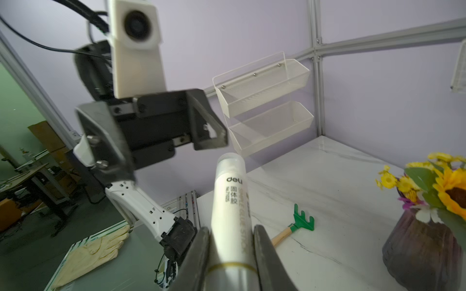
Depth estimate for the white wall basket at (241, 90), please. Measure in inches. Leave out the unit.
26.6
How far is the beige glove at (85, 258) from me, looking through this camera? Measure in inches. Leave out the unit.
25.4
